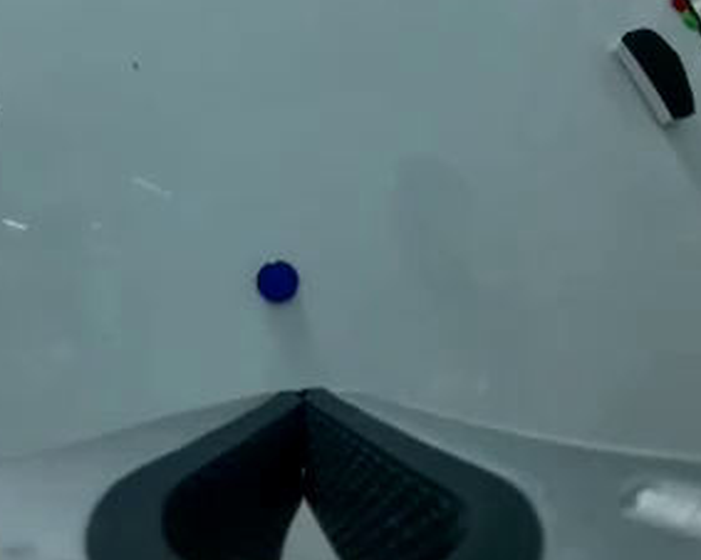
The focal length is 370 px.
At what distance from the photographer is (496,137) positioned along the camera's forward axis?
1.034 ft

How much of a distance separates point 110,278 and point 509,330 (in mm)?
314

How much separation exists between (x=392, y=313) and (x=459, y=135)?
0.541ft

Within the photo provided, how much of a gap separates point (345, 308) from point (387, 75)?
0.211 metres

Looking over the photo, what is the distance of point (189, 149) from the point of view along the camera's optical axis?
10.92 inches

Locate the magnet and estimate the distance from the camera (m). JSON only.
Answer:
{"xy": [276, 283], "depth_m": 0.275}

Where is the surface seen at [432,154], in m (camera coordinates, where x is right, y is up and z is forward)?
(0.071, 0.103, 0.305)

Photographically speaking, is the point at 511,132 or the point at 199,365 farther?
the point at 511,132

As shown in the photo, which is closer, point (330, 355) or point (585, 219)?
point (330, 355)

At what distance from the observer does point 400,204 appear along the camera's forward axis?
0.295m

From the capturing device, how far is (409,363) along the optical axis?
28.2cm

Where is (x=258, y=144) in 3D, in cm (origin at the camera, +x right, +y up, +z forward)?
(-7.4, 11.0, 28.6)

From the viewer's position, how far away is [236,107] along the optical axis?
287 mm

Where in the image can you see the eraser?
[652, 75]

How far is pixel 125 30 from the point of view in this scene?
0.921ft

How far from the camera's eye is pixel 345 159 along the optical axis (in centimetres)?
29.4

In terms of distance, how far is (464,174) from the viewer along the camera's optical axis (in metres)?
0.306

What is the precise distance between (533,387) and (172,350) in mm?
277
